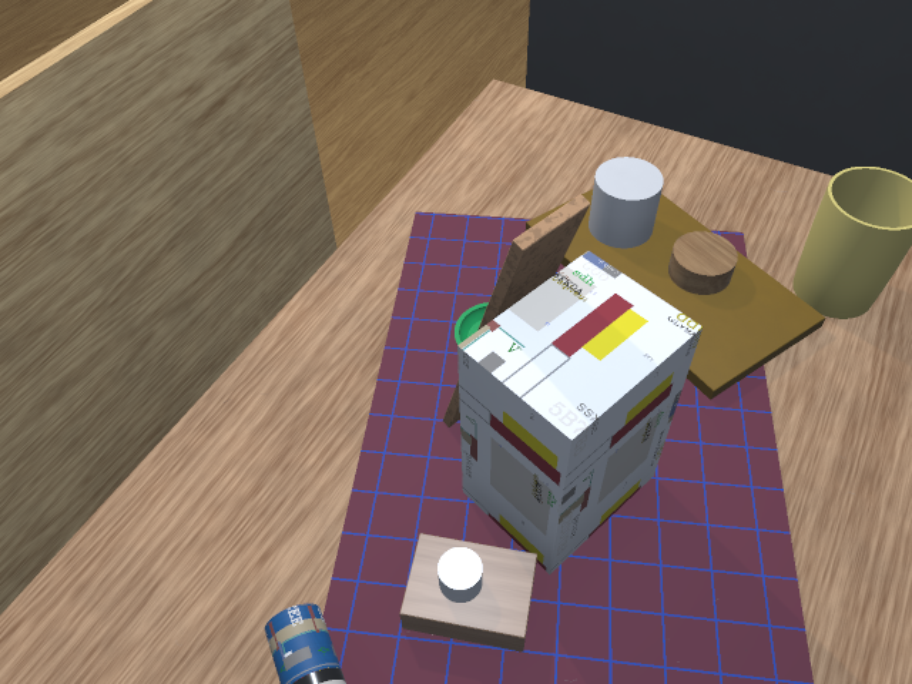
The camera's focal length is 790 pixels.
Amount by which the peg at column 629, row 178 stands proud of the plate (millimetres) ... 51
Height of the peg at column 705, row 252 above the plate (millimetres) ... 22
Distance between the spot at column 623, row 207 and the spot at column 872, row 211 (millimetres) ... 188
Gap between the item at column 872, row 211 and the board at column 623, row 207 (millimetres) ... 9
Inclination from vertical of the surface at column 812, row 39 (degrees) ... 0
